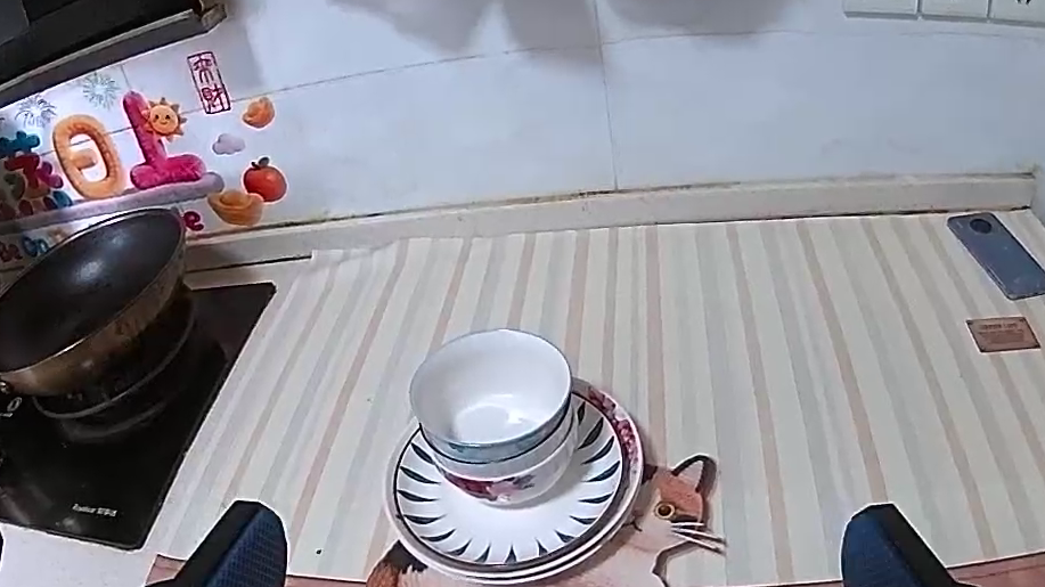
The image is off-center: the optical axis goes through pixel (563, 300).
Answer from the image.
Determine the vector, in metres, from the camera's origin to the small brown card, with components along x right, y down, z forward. [0.412, 0.021, 0.584]
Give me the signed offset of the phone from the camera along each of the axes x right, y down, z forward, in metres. [0.470, -0.083, 0.689]
